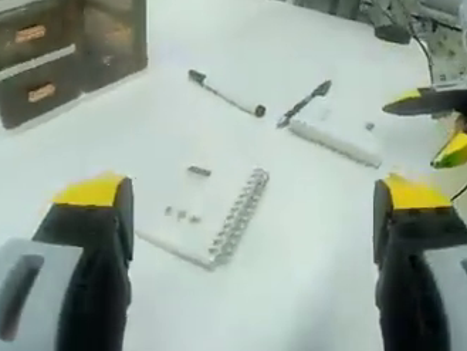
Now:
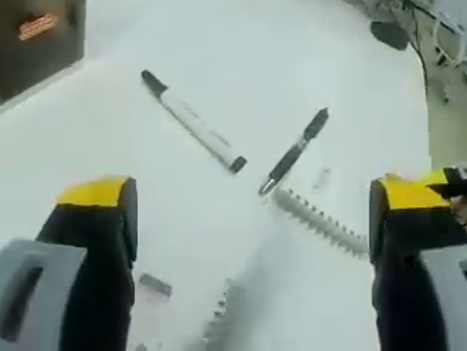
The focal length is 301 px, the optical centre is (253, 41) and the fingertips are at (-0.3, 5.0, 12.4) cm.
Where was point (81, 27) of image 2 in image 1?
[145, 44]
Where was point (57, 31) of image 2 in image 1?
[129, 45]
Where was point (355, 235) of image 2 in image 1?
[353, 146]
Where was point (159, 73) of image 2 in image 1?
[200, 70]
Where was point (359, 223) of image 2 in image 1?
[359, 140]
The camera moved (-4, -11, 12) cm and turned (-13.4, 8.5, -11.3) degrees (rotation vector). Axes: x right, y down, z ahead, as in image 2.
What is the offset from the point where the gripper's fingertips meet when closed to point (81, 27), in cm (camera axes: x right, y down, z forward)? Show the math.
Same point in image 1: (145, 44)
Lens distortion: significant, but it mostly cancels in the depth
Corrected for the turn = (145, 44) rotated by (13.4, -8.5, 11.3) degrees = (96, -58)
Parallax in y = -58 - 27 = -85 px
Pixels from centre = -58 - 41 = -99 px
Depth = (focal length * move down - pixels from centre * move ahead) / parallax = (301 * (-11) - (-99) * 12) / (-85) = (-3311 - (-1188)) / (-85) = -2123 / (-85) = 25.0 cm
Right of the camera ~ -16.3 cm
Down from the camera ~ -1.3 cm
Offset = (right, down, depth) - fingertips = (-16.3, -1.3, 25.0) - (-0.3, 5.0, 12.4) = (-16.0, -6.3, 12.6) cm
Between the fingers? no
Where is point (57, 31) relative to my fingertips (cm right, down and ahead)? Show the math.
Same point in image 1: (129, 45)
Lens distortion: significant, but it mostly cancels in the depth
Corrected for the turn = (129, 45) rotated by (13.4, -8.5, 11.3) degrees = (77, -61)
Parallax in y = -61 - 31 = -92 px
Pixels from centre = -61 - 41 = -102 px
Depth = (focal length * move down - pixels from centre * move ahead) / parallax = (301 * (-11) - (-102) * 12) / (-92) = (-3311 - (-1224)) / (-92) = -2087 / (-92) = 22.7 cm
Right of the camera ~ -17.6 cm
Down from the camera ~ -0.8 cm
Offset = (right, down, depth) - fingertips = (-17.6, -0.8, 22.7) - (-0.3, 5.0, 12.4) = (-17.3, -5.8, 10.3) cm
Between the fingers? no
